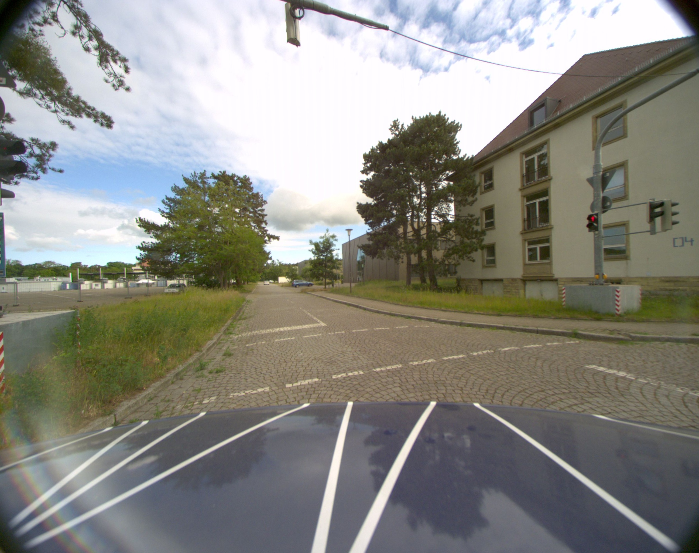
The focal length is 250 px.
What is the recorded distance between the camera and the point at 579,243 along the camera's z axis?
1624cm

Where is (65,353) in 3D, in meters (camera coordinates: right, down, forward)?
(-4.04, 1.05, 3.47)

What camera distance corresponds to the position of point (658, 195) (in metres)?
13.0

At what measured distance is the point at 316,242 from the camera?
32.5 meters

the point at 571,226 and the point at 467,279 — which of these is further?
the point at 467,279

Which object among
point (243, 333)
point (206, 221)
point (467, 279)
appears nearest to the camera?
point (243, 333)

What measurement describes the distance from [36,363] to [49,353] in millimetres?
268

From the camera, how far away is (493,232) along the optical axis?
874 inches

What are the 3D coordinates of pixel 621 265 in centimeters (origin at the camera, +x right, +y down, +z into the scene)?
(1587, -79, 1439)

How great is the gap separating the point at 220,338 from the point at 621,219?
2147 centimetres

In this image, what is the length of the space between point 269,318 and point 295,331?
3755mm

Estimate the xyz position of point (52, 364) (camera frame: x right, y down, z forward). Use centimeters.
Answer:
(-418, 119, 344)

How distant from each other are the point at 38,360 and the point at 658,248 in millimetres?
22859

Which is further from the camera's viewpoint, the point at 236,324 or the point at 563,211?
the point at 563,211

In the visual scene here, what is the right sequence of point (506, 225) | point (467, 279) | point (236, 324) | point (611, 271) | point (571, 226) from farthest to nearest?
1. point (467, 279)
2. point (506, 225)
3. point (571, 226)
4. point (611, 271)
5. point (236, 324)

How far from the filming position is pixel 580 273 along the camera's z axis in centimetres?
1625

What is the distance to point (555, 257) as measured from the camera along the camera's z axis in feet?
57.8

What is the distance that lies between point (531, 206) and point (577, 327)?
16.9 metres

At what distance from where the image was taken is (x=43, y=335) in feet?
11.1

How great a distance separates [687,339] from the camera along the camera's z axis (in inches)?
231

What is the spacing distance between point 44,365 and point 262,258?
2790cm

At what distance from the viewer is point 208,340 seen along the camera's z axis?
5.63 metres

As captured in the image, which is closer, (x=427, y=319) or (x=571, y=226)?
(x=427, y=319)
